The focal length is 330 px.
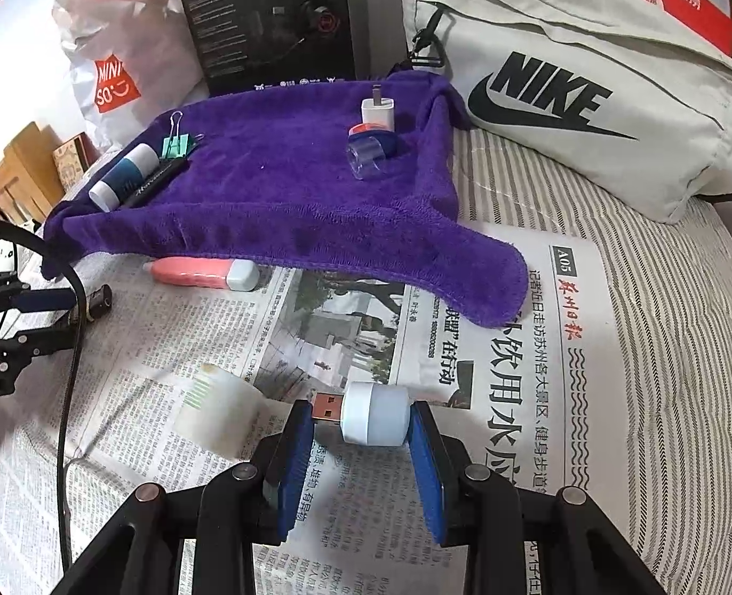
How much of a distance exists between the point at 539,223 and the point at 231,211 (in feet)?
0.607

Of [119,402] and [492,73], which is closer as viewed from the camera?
[119,402]

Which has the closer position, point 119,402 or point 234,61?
point 119,402

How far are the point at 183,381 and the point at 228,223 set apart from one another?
8.5 cm

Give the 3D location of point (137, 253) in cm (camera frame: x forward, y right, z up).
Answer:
(20.5, -17.3, 3.7)

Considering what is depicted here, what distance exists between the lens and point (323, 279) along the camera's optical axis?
0.171 metres

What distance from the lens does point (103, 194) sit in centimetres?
22.0

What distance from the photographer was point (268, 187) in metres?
0.221

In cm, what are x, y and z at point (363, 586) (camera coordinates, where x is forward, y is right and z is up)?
(8.0, -0.1, -9.9)

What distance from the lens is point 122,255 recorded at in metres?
0.207

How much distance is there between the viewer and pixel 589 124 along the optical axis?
17.9cm

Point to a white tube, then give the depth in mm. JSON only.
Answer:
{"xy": [219, 412], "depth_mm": 115}

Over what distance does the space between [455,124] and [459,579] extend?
1.059ft

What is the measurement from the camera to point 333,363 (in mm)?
143

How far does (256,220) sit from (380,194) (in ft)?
0.275

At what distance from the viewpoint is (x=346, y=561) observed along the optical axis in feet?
0.286

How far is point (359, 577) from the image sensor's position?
8.3 centimetres

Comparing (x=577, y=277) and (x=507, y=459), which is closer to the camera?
(x=507, y=459)

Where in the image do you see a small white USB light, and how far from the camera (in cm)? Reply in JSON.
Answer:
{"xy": [371, 414], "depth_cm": 10.1}

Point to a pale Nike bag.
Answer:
(595, 86)
